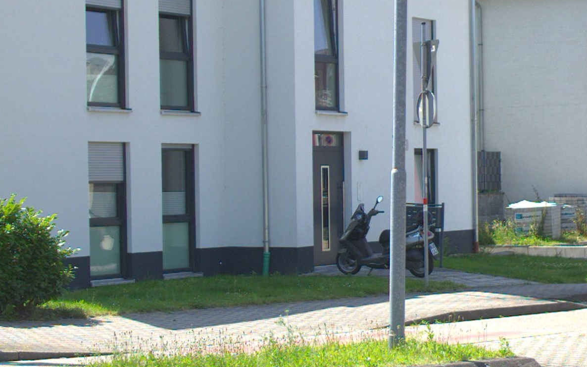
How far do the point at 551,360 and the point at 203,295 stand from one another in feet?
27.9

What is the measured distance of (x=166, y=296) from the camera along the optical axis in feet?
76.8

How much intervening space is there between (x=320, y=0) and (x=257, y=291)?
693cm

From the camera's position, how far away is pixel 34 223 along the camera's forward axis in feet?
69.0

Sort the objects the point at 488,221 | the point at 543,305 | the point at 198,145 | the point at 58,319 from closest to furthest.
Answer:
the point at 58,319, the point at 543,305, the point at 198,145, the point at 488,221

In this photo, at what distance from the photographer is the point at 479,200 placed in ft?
125

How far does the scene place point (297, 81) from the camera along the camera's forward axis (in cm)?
2962

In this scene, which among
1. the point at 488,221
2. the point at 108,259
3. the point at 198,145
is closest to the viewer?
the point at 108,259

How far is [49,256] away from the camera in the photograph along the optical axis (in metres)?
21.0

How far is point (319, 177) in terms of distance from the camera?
29678mm

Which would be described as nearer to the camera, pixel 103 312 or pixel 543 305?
pixel 103 312

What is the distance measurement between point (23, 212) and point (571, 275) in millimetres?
12402

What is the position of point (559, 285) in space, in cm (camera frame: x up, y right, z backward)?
(-171, 448, -2847)

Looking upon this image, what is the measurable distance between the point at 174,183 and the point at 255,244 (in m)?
2.19

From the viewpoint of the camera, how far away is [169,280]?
87.6 feet

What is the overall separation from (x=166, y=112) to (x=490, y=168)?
11.7 metres

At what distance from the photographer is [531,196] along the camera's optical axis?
4545cm

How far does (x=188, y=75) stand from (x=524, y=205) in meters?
14.0

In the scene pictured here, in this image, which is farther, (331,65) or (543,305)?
(331,65)

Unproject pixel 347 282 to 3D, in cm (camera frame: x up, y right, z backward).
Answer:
(-153, 85, -2631)

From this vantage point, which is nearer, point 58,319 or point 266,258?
point 58,319

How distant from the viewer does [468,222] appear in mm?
37568

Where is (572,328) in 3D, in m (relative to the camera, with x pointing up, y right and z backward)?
(-1.74, 3.39, -20.49)
